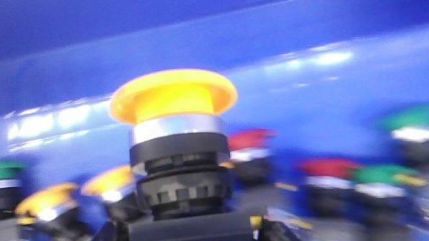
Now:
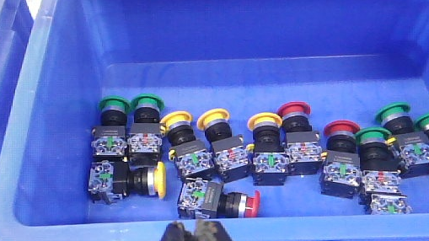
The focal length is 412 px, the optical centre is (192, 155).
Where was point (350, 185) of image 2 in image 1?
out of view
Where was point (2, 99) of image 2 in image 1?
out of view
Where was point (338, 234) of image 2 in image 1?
out of view
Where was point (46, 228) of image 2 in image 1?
out of view
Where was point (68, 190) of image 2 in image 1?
out of view
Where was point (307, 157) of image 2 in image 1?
hidden
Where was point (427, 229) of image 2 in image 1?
out of view
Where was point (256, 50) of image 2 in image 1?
[169, 16]
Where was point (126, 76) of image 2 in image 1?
out of view
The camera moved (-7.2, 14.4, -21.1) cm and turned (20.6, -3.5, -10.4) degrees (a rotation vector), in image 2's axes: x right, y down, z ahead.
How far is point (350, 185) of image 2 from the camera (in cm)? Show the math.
In image 1: out of view, so can't triangulate
Depth ≈ 41.0 cm
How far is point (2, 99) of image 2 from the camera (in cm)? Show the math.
In image 1: out of view, so can't triangulate
Depth ≈ 34.2 cm
